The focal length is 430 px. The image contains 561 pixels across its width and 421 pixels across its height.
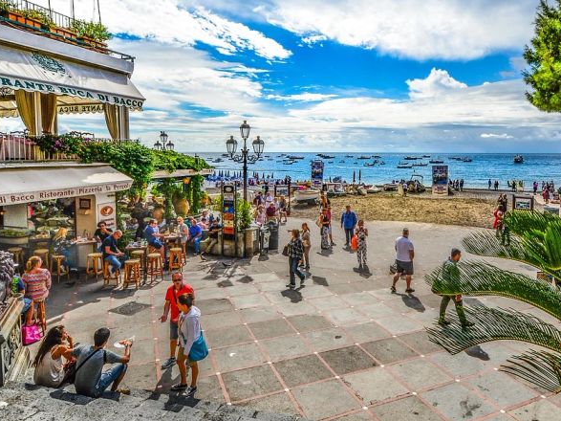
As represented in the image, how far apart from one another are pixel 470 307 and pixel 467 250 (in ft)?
1.93

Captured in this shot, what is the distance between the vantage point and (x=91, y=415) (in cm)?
483

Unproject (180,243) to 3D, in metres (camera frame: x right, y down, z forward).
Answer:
(-2.82, 0.95, 12.78)

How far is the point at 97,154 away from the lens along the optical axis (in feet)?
45.2

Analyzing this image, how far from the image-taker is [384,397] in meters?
5.48

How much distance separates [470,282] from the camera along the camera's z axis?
143 inches

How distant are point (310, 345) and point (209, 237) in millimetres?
7610

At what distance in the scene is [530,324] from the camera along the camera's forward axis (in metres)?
3.66

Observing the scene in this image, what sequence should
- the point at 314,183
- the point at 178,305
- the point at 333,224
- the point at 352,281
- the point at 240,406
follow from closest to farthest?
the point at 240,406
the point at 178,305
the point at 352,281
the point at 333,224
the point at 314,183

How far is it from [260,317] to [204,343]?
279 cm

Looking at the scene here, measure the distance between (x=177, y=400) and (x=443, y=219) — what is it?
1778 cm

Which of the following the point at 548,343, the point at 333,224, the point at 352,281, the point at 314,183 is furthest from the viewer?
the point at 314,183

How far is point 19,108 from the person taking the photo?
44.1 feet

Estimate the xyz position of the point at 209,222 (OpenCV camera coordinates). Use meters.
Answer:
(-2.51, 0.44, 16.11)

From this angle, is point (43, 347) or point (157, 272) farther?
point (157, 272)

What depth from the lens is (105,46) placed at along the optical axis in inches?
592

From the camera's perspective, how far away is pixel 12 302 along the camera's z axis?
6.92 meters

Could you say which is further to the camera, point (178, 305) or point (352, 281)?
point (352, 281)

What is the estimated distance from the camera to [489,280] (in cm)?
363

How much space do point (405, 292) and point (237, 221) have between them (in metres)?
6.09

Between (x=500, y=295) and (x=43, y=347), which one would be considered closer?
(x=500, y=295)

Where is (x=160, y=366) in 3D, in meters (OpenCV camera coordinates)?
(-1.73, 2.28, 6.54)

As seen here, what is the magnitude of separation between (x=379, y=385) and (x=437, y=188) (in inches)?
1047
